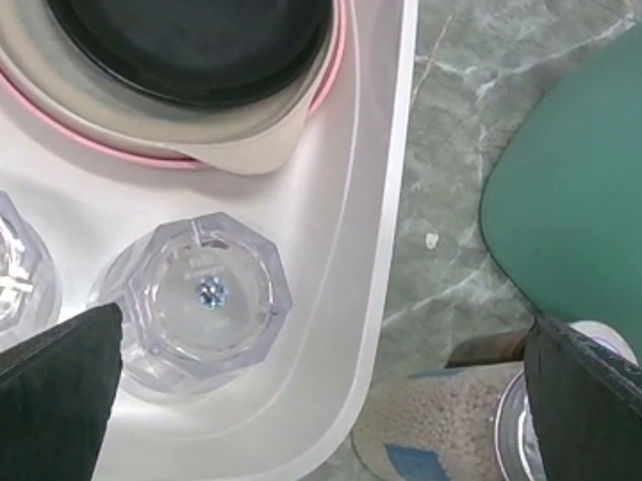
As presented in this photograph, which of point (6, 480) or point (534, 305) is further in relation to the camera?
point (534, 305)

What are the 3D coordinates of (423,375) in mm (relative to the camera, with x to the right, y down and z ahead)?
(51, 67, 347)

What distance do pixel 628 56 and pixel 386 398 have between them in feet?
0.68

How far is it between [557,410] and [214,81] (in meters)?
0.28

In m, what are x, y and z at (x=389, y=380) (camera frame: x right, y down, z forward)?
(0.037, 0.076, 0.378)

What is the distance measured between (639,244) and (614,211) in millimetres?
20

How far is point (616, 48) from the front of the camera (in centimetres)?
34.8

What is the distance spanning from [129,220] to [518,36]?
0.979 feet

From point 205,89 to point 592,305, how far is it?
243 mm

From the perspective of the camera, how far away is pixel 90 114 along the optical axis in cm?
33.7

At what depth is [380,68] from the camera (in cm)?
36.0

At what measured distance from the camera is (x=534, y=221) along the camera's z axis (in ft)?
1.27

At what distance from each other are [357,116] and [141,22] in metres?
0.12

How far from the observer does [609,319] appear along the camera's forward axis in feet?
1.27

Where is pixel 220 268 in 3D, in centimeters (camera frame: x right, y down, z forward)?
(-4.0, 1.1, 28.2)

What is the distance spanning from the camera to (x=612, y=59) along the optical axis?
0.34m

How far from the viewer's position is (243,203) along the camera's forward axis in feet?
1.25

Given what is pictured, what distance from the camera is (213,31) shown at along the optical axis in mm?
367

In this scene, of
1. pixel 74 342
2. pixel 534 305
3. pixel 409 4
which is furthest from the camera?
pixel 534 305

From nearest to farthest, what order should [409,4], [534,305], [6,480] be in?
1. [6,480]
2. [409,4]
3. [534,305]

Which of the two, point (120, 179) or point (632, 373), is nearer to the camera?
point (632, 373)

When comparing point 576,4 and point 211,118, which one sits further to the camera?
point 576,4

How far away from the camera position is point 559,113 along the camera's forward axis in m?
0.37
